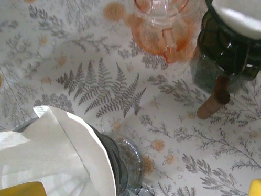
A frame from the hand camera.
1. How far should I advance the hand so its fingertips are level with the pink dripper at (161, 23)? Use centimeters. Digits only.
21.1
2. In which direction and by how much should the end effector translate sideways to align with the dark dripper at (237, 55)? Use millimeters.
89 to the right
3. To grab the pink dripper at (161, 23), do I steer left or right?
right
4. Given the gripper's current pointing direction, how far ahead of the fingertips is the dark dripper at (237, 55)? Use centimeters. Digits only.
12.9
